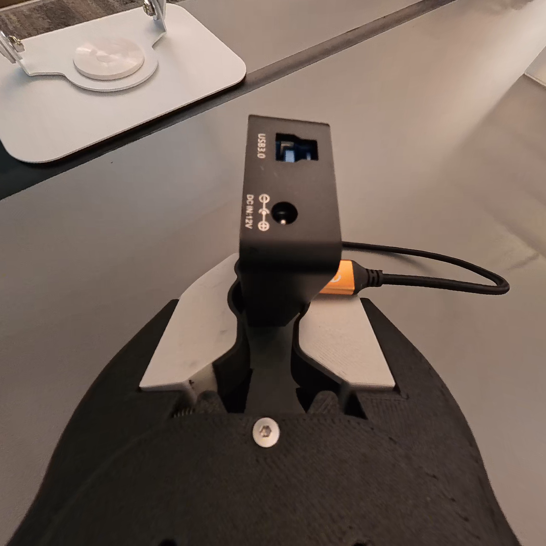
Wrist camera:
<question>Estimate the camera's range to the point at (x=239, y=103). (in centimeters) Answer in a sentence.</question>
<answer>From where the picture was taken, the point at (x=239, y=103) is about 22.3 cm away.</answer>
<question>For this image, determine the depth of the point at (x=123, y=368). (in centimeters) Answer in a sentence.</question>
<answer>Relative to the camera, the point at (x=123, y=368) sits at a depth of 6.7 cm.</answer>
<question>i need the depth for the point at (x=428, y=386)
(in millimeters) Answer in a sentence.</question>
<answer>The point at (x=428, y=386) is at a depth of 62 mm.</answer>
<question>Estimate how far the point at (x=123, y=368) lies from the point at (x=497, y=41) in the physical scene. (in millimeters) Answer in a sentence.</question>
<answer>A straight line from the point at (x=497, y=41) to the point at (x=123, y=368) would be 513 mm long.</answer>
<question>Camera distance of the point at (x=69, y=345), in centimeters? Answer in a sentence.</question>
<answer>The z-distance from the camera to the point at (x=69, y=345) is 13.8 cm.</answer>
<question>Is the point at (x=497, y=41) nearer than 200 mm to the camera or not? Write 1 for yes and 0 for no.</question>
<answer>0</answer>
